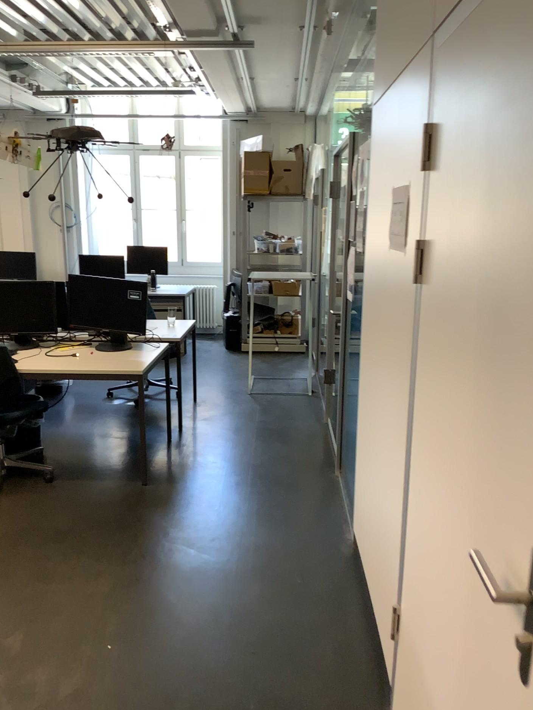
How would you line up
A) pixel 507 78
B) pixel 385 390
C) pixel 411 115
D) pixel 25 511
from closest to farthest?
1. pixel 507 78
2. pixel 411 115
3. pixel 385 390
4. pixel 25 511

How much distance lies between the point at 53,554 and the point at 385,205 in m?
2.21

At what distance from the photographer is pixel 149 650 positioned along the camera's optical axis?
90.0 inches

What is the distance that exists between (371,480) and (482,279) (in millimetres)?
1529

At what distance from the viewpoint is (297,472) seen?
12.8 feet

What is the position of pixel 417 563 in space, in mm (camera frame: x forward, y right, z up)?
(1669, 415, -574)

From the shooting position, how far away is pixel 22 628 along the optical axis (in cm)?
238

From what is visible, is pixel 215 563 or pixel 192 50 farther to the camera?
pixel 192 50

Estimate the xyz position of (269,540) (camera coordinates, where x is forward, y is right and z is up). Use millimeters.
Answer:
(3083, 15, -946)

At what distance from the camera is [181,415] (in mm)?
4946

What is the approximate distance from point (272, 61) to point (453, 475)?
14.3 ft

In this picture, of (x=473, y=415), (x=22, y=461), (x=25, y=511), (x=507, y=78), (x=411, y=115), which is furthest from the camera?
(x=22, y=461)

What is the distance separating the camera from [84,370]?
359 centimetres

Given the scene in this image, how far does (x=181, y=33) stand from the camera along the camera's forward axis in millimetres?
4162

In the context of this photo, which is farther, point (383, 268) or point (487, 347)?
point (383, 268)

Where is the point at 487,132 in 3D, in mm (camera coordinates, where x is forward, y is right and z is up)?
(1127, 415, 418)

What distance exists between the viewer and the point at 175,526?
3.20 metres

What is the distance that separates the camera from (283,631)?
2411 mm

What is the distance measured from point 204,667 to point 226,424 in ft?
8.70

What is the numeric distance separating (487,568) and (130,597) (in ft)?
6.34

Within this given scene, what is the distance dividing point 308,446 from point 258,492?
84 centimetres

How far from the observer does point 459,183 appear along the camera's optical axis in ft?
4.33

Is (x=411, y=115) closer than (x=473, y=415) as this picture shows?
No
